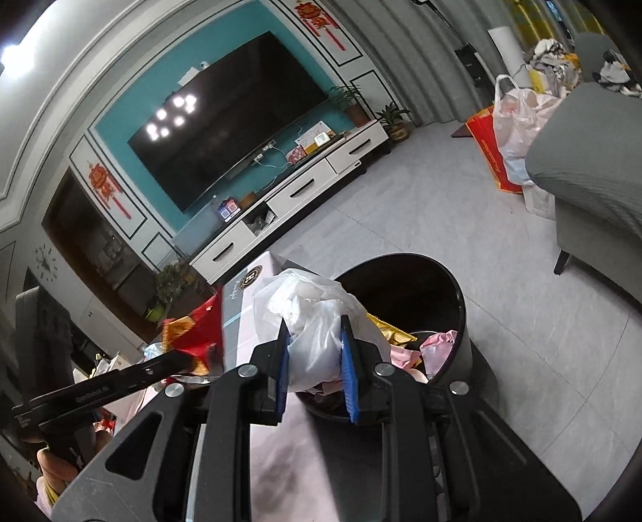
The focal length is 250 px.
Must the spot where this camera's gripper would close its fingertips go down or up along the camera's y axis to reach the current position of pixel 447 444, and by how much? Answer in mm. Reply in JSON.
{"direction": "down", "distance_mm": 19}

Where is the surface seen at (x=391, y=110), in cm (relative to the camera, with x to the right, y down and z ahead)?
(72.8, -149.6, 206.0)

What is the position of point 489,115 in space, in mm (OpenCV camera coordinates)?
(655, -554, 647)

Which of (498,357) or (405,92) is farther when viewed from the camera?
(405,92)

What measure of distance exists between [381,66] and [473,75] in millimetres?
1261

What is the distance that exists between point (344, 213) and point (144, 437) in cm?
169.5

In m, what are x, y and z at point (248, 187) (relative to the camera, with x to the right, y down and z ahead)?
(-0.624, -0.655, 2.106)

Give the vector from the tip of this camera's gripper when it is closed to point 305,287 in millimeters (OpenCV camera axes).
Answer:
(-7, -23, -8)

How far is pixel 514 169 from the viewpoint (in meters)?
0.588

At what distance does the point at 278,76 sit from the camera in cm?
173.0

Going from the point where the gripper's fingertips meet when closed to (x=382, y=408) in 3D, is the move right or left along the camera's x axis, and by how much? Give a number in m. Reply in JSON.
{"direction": "right", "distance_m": 0.019}

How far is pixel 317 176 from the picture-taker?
6.358ft

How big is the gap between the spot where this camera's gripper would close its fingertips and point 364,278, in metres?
0.238

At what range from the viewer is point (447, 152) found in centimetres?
140.8

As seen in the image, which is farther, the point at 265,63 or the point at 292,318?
the point at 265,63

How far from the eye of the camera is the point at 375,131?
6.288 feet

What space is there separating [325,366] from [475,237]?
0.910 metres

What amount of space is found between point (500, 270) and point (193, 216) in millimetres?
2309

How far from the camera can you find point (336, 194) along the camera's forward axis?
204.6 centimetres

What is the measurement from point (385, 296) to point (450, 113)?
225.6cm

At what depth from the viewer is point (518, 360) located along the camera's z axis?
0.412 metres

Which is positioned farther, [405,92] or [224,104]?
[405,92]

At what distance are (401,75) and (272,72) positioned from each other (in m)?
1.225

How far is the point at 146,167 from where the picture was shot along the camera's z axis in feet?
5.676

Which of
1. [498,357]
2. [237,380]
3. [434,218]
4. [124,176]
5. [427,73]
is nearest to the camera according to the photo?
[237,380]

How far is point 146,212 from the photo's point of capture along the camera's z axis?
1916 millimetres

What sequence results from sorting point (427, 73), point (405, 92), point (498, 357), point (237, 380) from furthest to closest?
point (405, 92)
point (427, 73)
point (498, 357)
point (237, 380)
